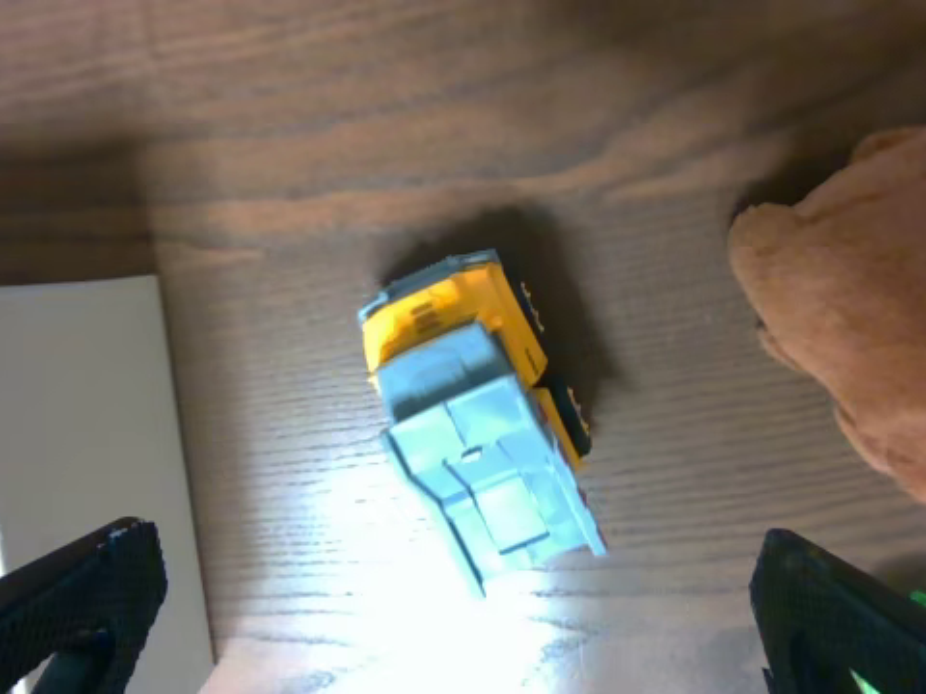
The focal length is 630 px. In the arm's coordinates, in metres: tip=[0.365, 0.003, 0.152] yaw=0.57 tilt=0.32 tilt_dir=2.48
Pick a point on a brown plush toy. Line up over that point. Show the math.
Brown plush toy: at (903, 272)
Where the gripper would land: (483, 427)
Gap right in the picture ≈ 0.110 m
Gap up in the picture ≈ 0.045 m
Picture right, in the arm's axes = (cos(yaw), sin(yaw)) = (cos(0.57), sin(0.57)) = (0.842, 0.540)
Picture up, in the arm's axes = (-sin(yaw), cos(yaw)) = (-0.540, 0.842)
Move = gap right · picture right + gap up · picture up = 0.110 · (0.842, 0.540) + 0.045 · (-0.540, 0.842) = (0.068, 0.097) m
New position = tip + move = (0.365, 0.003) + (0.068, 0.097) = (0.433, 0.100) m
Distance to move = √(0.068² + 0.097²) = 0.118 m
Lined up already (within 0.02 m)? 0.118 ≥ 0.02, so no
